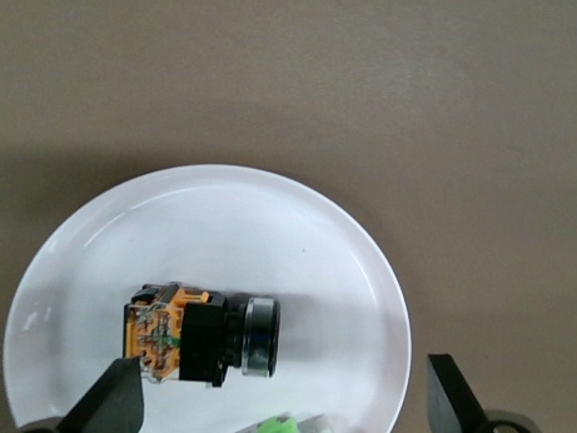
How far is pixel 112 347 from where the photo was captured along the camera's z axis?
24.3cm

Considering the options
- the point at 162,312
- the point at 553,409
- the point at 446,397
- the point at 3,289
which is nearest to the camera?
the point at 446,397

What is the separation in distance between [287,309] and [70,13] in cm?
16.9

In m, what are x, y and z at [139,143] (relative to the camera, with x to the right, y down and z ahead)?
(-0.069, -0.034, 0.227)

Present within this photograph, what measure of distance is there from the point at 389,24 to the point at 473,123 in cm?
6.4

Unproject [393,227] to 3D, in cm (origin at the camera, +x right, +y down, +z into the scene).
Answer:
(5.3, 0.5, 24.1)

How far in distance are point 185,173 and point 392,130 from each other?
0.10 meters

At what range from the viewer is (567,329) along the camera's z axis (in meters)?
0.26

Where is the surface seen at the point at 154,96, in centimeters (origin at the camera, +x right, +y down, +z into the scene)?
(-6.1, -5.5, 22.3)

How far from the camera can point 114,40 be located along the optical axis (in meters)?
0.22

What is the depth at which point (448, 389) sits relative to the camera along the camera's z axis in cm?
12.5

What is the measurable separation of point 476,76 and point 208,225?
0.486ft

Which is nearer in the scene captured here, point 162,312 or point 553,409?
point 162,312

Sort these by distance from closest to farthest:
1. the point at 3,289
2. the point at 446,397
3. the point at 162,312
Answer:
the point at 446,397, the point at 162,312, the point at 3,289

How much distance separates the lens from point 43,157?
0.23m

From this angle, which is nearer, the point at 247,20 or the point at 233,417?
the point at 247,20

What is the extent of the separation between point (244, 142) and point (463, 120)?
0.11 meters

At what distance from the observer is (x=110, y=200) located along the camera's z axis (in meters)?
0.22

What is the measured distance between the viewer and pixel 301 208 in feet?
0.75

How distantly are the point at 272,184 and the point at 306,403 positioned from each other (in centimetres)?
11.6

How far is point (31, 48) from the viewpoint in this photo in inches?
8.50

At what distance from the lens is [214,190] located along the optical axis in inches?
8.92
